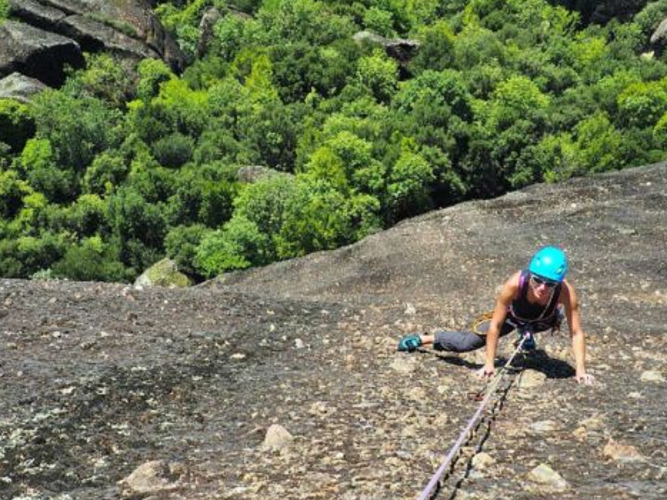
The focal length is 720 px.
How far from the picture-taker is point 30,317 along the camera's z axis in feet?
33.4

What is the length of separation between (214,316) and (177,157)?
136 feet

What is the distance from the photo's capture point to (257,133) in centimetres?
4928

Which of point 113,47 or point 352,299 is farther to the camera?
point 113,47

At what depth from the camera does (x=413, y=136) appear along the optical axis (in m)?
43.5

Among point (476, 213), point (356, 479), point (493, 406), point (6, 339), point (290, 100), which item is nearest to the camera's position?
point (356, 479)

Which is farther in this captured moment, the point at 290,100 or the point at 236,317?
the point at 290,100

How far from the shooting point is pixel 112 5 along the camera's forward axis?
202ft

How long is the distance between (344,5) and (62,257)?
37.0m

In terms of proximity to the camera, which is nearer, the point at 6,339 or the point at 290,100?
the point at 6,339

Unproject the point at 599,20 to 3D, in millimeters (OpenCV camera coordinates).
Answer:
(23059, -19893, 62664)

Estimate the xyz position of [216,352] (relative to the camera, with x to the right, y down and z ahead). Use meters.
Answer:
(-1.56, 1.36, 9.64)

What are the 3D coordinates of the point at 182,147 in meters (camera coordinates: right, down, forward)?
(-10.58, -7.14, 50.66)

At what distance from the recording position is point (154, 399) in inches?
318

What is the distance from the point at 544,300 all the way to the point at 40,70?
57.6 m

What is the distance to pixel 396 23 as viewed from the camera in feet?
231

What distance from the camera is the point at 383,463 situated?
6510 millimetres

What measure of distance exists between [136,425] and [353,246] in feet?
60.9

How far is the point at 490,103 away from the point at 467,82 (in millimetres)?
3483

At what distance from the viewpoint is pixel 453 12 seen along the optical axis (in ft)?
233

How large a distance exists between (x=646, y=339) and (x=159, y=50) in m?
58.4

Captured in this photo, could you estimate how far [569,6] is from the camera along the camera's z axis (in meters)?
64.6

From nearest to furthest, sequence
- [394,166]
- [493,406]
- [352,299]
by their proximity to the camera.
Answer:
[493,406], [352,299], [394,166]
